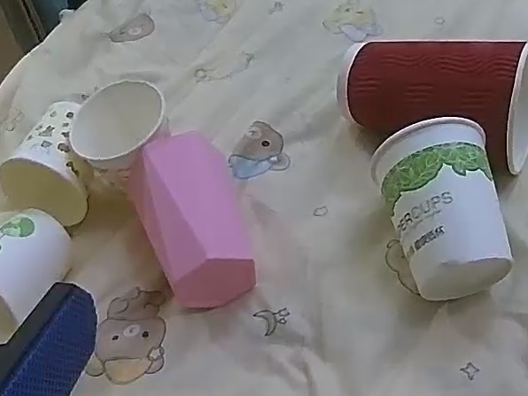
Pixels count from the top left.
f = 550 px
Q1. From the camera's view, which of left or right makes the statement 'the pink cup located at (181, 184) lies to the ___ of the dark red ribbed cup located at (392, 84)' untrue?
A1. right

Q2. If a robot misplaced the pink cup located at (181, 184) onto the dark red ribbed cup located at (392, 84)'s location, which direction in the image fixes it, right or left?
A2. left

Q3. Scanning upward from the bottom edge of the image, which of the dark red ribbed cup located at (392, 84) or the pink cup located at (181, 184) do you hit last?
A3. the dark red ribbed cup

